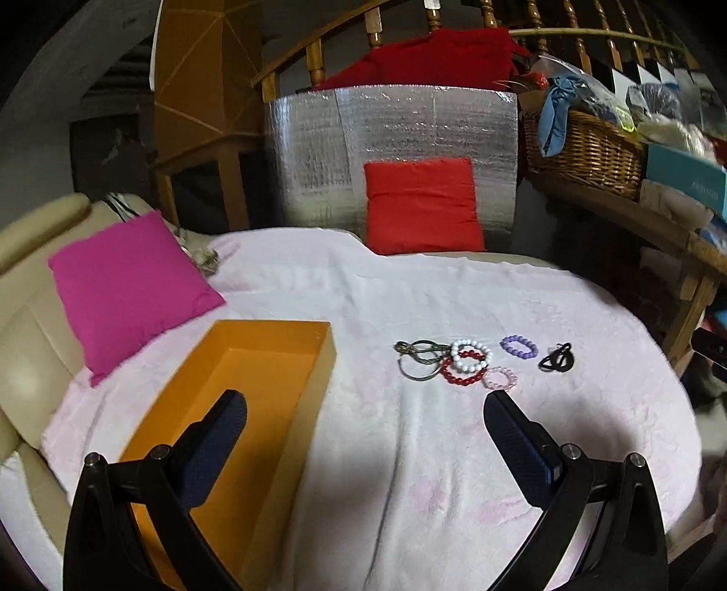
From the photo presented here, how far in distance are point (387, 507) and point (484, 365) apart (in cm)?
22.9

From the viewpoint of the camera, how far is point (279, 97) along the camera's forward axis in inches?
35.83

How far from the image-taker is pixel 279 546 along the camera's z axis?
0.608 ft

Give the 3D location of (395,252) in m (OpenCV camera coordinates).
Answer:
(0.105, -0.191, 0.871)

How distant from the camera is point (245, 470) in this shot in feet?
0.835

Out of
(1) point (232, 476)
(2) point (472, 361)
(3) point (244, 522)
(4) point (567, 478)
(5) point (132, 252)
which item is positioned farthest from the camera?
(5) point (132, 252)

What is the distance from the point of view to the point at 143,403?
1.111ft

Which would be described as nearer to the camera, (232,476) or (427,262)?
(232,476)

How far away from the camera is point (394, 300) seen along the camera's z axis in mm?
543

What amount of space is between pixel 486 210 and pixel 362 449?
1045 mm

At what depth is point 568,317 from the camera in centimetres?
44.3

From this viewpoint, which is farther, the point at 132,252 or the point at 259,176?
the point at 259,176

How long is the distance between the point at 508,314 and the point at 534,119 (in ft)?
2.142

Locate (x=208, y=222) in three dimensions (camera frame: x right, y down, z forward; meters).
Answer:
(-0.639, -0.372, 0.985)

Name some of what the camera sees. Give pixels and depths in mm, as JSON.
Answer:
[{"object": "orange box", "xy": [272, 358], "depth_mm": 412}]

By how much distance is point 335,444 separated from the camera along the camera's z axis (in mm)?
290

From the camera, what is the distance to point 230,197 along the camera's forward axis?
909mm

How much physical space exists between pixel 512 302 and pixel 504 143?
0.745 meters
